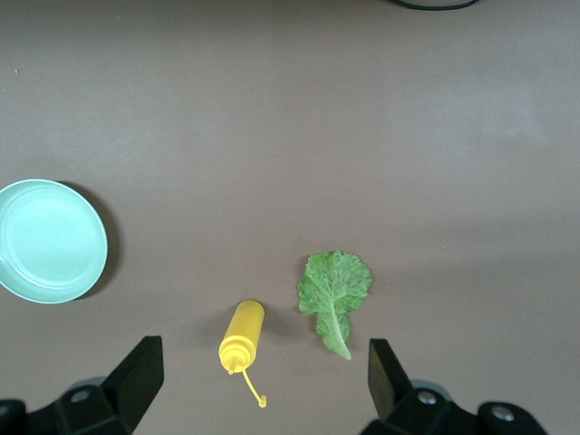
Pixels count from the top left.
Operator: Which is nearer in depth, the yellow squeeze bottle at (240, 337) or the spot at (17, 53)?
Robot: The yellow squeeze bottle at (240, 337).
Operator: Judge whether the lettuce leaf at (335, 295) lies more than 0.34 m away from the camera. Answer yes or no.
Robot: Yes.
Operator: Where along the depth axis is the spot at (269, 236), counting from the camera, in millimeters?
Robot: 561 mm.
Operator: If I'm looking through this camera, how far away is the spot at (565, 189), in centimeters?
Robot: 54.5 cm.
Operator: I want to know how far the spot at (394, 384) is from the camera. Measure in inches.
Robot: 4.5 in.
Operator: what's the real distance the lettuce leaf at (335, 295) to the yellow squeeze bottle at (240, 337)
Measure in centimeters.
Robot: 17.4 cm.
